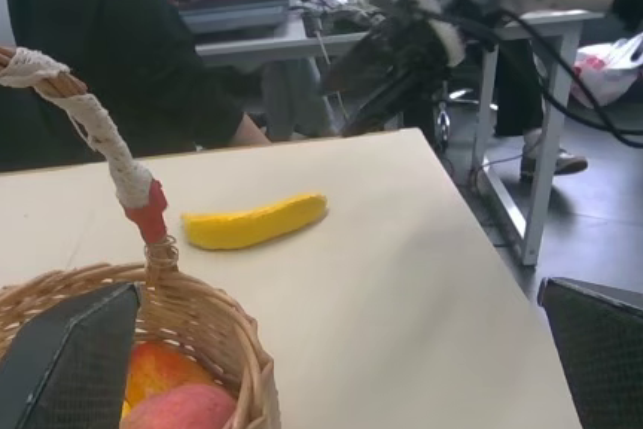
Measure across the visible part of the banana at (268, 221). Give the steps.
Real span ≈ 14.3 cm
Opposite edges: (186, 235), (325, 212)
Span in the image = sqrt((325 - 186)^2 + (235 - 212)^2) = 141 px
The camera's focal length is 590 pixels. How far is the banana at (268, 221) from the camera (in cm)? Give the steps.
Distance = focal length * real span / span in the image = 590 * 14.3 / 141 = 59.8 cm
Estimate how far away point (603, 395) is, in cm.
8.5
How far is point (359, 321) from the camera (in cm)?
46.3
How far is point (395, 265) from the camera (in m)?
0.526
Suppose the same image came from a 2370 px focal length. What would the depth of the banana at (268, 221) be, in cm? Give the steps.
Distance = focal length * real span / span in the image = 2370 * 14.3 / 141 = 240.4 cm
